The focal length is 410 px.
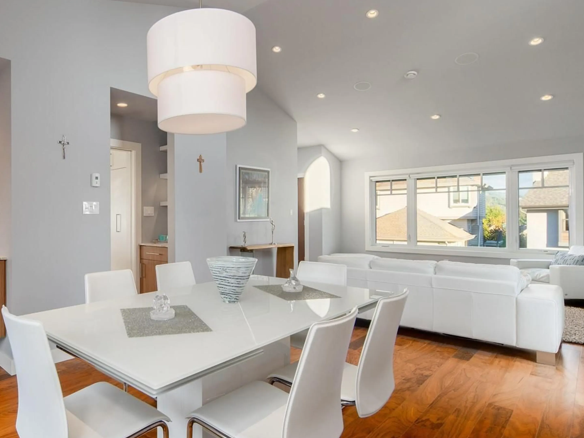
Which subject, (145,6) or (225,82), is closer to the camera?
(225,82)

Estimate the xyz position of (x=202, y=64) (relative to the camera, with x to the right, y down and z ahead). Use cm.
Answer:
(-39, -67, 176)

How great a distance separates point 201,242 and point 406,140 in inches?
174

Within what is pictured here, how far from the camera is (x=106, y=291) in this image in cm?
229

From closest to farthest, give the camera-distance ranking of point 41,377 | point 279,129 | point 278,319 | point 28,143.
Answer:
point 41,377
point 278,319
point 28,143
point 279,129

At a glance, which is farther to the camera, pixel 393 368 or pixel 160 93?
pixel 393 368

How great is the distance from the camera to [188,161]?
163 inches

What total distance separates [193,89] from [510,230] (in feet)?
21.5

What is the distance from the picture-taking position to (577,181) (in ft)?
20.9

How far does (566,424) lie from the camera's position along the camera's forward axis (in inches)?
92.9

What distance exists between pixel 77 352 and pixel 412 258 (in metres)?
7.07

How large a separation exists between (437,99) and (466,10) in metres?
1.63

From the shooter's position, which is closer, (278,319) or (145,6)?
(278,319)

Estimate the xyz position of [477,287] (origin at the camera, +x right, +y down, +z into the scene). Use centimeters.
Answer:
(156, 58, 358)

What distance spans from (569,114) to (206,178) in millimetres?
4998

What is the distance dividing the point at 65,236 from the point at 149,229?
1678 mm

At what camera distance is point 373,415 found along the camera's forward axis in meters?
2.44

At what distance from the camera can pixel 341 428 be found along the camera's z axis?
146cm

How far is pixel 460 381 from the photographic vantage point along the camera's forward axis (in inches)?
116

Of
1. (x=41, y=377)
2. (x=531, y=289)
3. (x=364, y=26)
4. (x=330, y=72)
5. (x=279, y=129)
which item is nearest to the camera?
(x=41, y=377)

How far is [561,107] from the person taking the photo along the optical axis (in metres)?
5.69

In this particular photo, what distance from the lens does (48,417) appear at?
118cm

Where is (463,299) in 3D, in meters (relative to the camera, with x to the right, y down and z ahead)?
(1.47, 0.69, 3.65)
